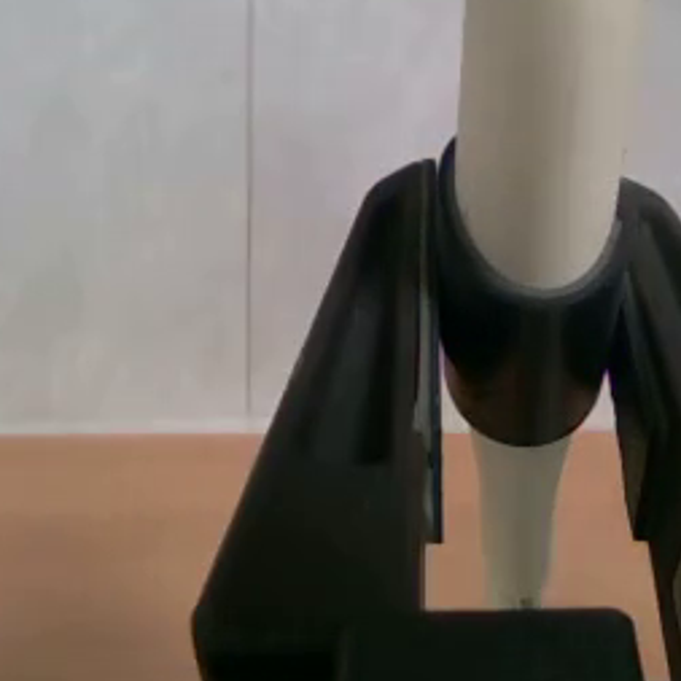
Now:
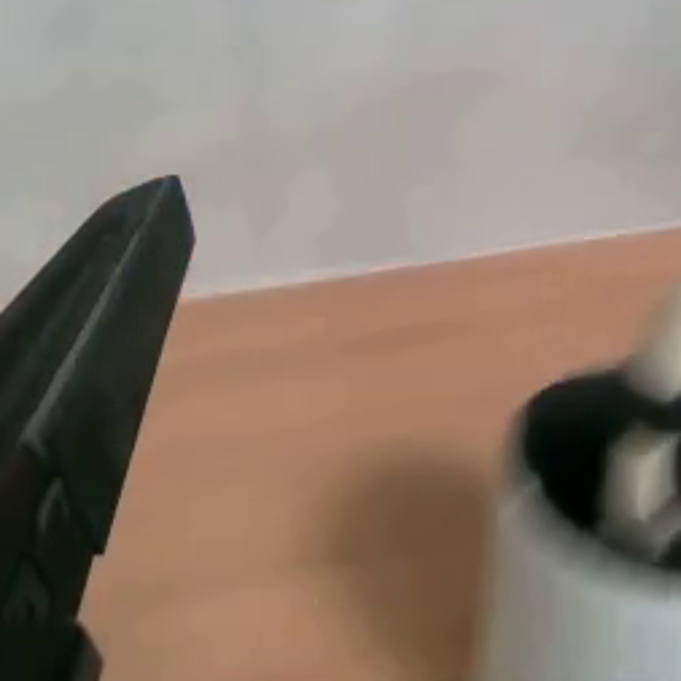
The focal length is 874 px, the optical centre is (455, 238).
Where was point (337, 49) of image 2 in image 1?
[344, 184]
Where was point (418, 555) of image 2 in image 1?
out of view
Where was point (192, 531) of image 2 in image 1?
out of view
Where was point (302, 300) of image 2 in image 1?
hidden
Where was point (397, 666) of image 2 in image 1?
out of view
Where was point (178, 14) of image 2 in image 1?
[167, 127]
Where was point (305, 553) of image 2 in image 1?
out of view
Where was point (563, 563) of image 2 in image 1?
out of view
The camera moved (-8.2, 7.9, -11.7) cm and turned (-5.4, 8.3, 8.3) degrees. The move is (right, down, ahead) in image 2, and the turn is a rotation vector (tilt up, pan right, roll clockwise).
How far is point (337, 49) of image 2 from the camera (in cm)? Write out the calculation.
In image 1: (344, 184)
Lens distortion: small
With the camera's turn undone = (344, 184) rotated by (5.4, -8.3, -8.3) degrees = (197, 125)
Parallax in x = 197 - 337 = -140 px
Pixels from centre = 197 - 455 = -258 px
Depth = (focal length * move right - pixels from centre * move ahead) / parallax = (874 * (-8.2) - (-258) * (-11.7)) / (-140) = (-7166.8 - 3018.6) / (-140) = -10185.4 / (-140) = 72.8 cm
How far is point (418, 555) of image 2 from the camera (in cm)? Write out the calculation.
In image 1: out of view, so can't triangulate
Depth by eye: about 54.6 cm
